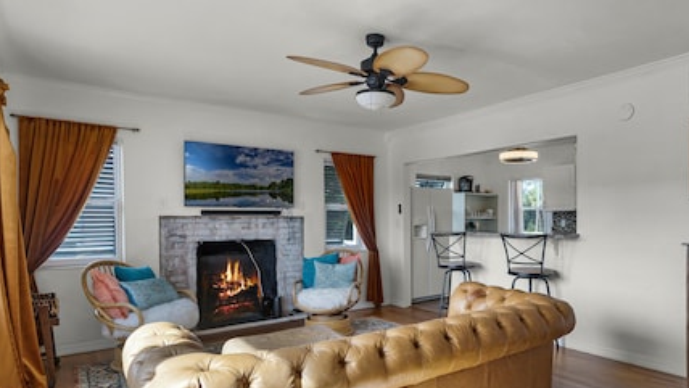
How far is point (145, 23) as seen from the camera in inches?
128

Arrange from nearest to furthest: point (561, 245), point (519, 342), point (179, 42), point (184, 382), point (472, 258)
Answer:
point (184, 382) < point (519, 342) < point (179, 42) < point (561, 245) < point (472, 258)

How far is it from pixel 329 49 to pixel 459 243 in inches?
127

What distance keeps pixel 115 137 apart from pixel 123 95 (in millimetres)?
451

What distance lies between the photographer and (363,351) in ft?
5.95

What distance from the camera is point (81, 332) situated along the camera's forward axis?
4.71 meters

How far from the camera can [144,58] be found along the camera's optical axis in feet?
13.0

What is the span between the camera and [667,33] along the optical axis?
2881 mm

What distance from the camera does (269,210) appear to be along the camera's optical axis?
18.7 ft

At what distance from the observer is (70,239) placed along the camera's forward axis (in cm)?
480

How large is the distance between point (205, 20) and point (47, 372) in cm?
303

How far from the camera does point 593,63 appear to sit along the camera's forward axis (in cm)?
352

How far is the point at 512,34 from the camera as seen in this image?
3069mm

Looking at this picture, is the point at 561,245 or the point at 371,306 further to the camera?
the point at 371,306

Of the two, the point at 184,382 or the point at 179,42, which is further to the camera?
the point at 179,42

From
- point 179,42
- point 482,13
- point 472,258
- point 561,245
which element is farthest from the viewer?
point 472,258

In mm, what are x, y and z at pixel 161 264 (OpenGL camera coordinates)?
(-1948, -797, -5089)

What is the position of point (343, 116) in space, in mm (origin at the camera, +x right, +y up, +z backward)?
(35, 988, -5827)

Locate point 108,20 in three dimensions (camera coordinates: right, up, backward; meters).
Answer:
(-1.51, 1.12, -3.23)

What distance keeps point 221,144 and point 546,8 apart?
3.93 m

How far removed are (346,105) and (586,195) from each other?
283 centimetres

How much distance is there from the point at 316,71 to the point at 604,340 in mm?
3675

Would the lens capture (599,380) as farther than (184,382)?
Yes
